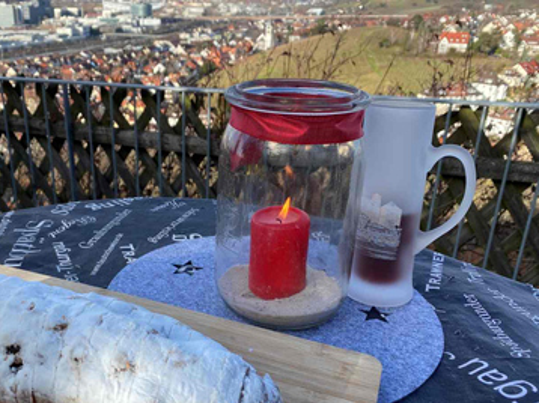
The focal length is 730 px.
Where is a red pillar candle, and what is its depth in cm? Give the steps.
Location: (279, 251)
Edge pixels: (273, 298), (288, 199)
Span in the image = sqrt((288 - 273)^2 + (298 - 199)^2) = 100 px
Physical span ≈ 9.1 cm
Depth = focal length * physical span / span in the image = 730 * 9.1 / 100 = 66.4 cm
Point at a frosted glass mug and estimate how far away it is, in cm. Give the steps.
Location: (398, 200)
Edge pixels: (380, 306), (414, 103)
Span in the image = sqrt((414 - 380)^2 + (306 - 103)^2) = 206 px
Physical span ≈ 18.8 cm
Depth = focal length * physical span / span in the image = 730 * 18.8 / 206 = 66.6 cm
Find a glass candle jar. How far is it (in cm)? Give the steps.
Location: (288, 200)
Edge pixels: (276, 327), (300, 80)
Span in the image = sqrt((300 - 276)^2 + (327 - 80)^2) = 248 px
Physical span ≈ 23.2 cm
Depth = focal length * physical span / span in the image = 730 * 23.2 / 248 = 68.3 cm
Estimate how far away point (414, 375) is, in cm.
62.0
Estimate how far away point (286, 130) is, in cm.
60.3
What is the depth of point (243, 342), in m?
0.640
